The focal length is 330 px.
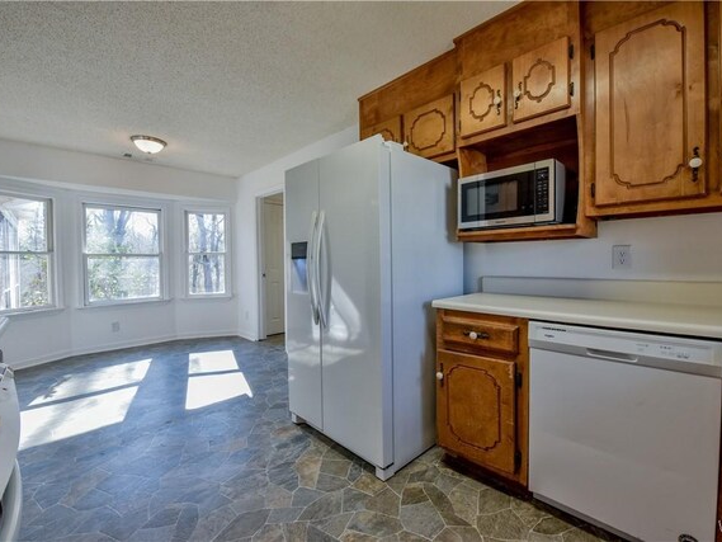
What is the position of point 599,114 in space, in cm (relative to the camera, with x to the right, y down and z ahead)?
(112, -73, 152)

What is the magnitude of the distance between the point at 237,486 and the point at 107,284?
408 cm

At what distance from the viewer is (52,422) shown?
2.52 metres

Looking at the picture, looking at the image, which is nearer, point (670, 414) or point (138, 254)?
point (670, 414)

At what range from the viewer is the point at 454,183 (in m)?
2.19

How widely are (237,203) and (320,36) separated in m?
3.78

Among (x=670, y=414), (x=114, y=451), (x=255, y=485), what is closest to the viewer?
(x=670, y=414)

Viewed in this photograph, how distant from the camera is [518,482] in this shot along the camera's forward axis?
162 cm

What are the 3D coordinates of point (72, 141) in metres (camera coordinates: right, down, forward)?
(-3.09, -1.39, 3.70)

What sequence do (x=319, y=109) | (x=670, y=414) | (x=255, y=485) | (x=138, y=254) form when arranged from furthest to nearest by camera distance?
(x=138, y=254)
(x=319, y=109)
(x=255, y=485)
(x=670, y=414)

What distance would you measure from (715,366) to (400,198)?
1408 mm

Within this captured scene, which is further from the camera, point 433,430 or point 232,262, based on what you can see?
point 232,262

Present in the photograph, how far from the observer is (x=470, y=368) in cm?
171

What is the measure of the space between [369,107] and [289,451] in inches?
101

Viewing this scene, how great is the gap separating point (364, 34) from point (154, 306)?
4630 mm

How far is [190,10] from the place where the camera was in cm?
179

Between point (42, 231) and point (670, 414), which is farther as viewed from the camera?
point (42, 231)

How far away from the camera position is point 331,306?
201 cm

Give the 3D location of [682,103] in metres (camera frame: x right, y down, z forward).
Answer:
(1.31, -0.68, 1.32)

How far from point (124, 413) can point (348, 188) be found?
2490mm

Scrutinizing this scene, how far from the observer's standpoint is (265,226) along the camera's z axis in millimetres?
5111

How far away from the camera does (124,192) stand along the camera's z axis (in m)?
4.47

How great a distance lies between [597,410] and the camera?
4.30ft
